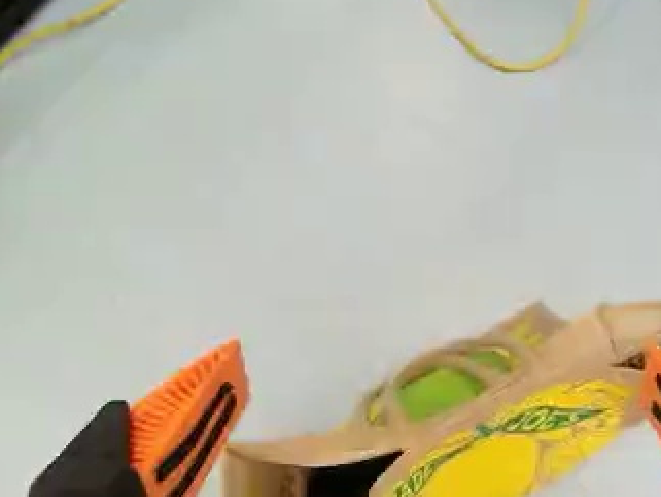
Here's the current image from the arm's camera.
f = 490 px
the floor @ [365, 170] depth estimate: 86.2cm
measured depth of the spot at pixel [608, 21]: 83.7cm
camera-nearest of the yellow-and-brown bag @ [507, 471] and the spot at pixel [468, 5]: the yellow-and-brown bag @ [507, 471]
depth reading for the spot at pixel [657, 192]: 72.7cm
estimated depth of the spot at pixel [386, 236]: 81.9cm
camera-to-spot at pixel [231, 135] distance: 94.4cm
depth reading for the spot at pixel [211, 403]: 16.2cm
